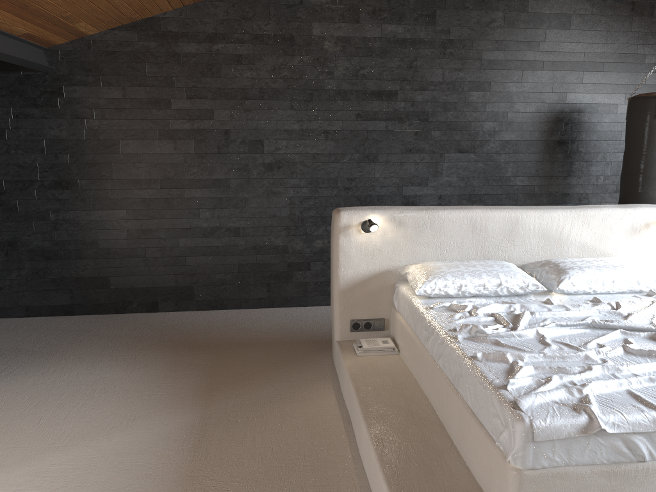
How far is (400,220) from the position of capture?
3.85 m

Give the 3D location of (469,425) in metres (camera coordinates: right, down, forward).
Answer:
(0.61, 0.78, 2.46)

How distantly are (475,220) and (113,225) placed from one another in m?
3.10

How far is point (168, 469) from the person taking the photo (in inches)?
110

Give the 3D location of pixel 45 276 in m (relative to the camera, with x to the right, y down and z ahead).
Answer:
(-2.49, 0.28, 5.01)

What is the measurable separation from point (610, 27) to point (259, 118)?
337 cm

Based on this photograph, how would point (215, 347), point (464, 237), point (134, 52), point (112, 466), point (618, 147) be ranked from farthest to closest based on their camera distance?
point (618, 147), point (134, 52), point (215, 347), point (464, 237), point (112, 466)

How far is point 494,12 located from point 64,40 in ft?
12.1

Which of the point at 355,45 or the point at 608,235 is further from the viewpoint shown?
the point at 355,45

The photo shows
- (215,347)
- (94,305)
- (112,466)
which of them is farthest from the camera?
(94,305)

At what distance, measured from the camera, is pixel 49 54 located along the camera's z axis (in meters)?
4.67

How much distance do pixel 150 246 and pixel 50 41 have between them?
72.2 inches

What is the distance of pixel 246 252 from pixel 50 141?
1899mm

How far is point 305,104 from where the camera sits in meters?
5.03

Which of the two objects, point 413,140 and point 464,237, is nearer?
point 464,237

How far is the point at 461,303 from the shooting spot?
336 centimetres

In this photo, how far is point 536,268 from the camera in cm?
384

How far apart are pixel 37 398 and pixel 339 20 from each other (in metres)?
3.74

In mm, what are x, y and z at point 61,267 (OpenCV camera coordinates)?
(-2347, 200, 5009)

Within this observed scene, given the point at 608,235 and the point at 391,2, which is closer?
the point at 608,235

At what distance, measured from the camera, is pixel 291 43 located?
4.91 meters

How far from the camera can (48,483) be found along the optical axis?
2.68 m

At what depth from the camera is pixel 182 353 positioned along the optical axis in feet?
14.0
